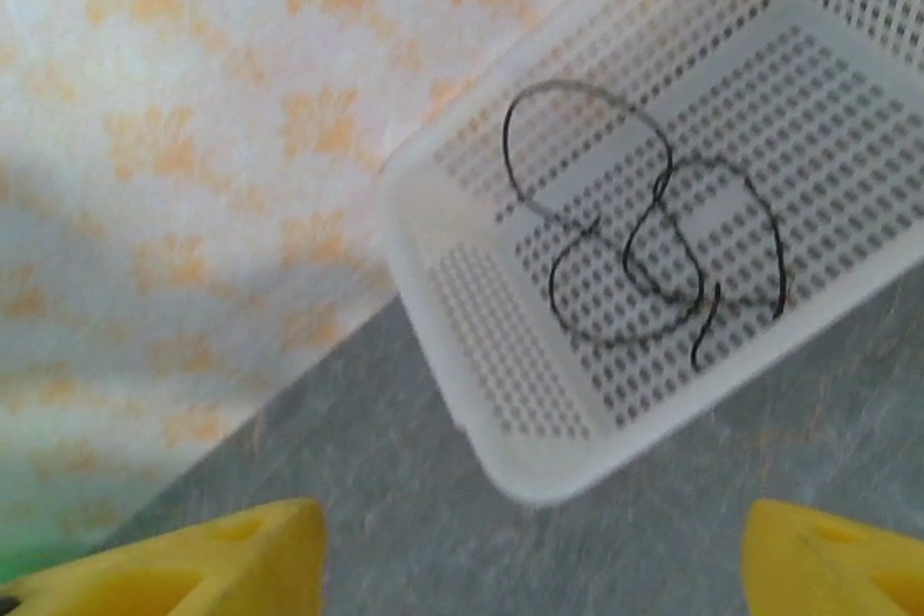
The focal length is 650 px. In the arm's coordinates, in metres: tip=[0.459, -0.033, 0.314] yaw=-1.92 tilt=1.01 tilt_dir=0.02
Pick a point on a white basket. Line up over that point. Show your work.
White basket: pixel (848, 45)
Going straight down, the gripper lands at: (828, 584)
Error right in the image ≈ 0.074 m
Error up in the image ≈ 0.314 m
Image right, in the arm's axes = (cos(yaw), sin(yaw)) = (cos(-1.92), sin(-1.92)) = (-0.342, -0.940)
Image up, in the arm's axes = (-sin(yaw), cos(yaw)) = (0.940, -0.342)
Move = error right · image right + error up · image up = 0.074 · (-0.342, -0.940) + 0.314 · (0.940, -0.342) = (0.270, -0.177) m
New position = tip + move = (0.459, -0.033) + (0.270, -0.177) = (0.729, -0.210) m
Distance to move = √(0.270² + (-0.177)²) = 0.323 m
Lined up to begin with (within 0.02 m)? 0.323 ≥ 0.02, so no
